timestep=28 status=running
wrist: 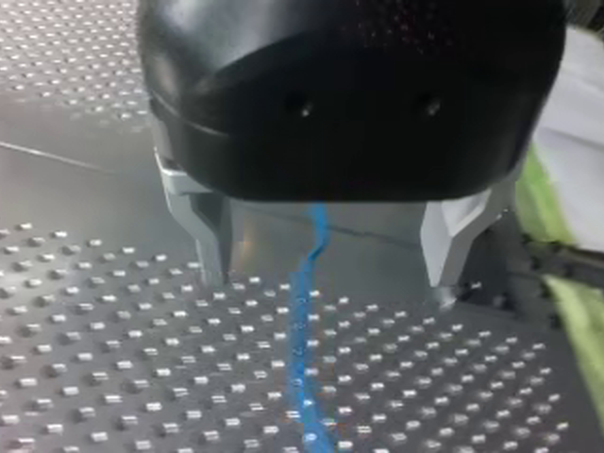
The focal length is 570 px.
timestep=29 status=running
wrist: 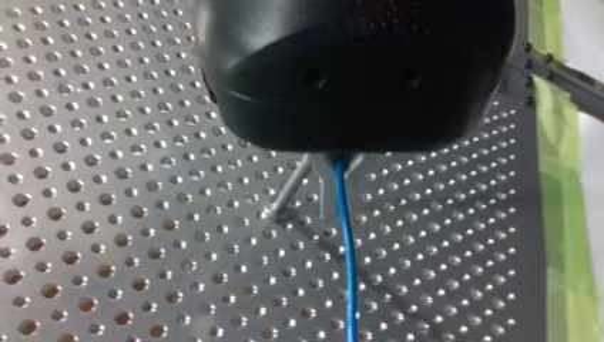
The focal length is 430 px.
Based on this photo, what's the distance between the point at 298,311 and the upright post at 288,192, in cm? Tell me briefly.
7.5 centimetres or so.
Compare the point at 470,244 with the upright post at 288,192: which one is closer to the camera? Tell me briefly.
The upright post at 288,192 is nearer the lens.
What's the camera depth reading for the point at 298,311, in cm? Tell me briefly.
It's 27.3 centimetres away.
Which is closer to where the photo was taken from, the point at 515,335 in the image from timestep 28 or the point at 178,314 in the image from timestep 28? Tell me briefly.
Pretty sure it's the point at 178,314 in the image from timestep 28.
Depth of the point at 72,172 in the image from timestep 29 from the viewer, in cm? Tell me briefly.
Maybe 26.6 centimetres.
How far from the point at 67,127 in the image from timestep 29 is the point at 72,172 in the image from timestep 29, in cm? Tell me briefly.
Close to 3.3 centimetres.
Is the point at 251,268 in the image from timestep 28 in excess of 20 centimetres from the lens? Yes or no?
Yes
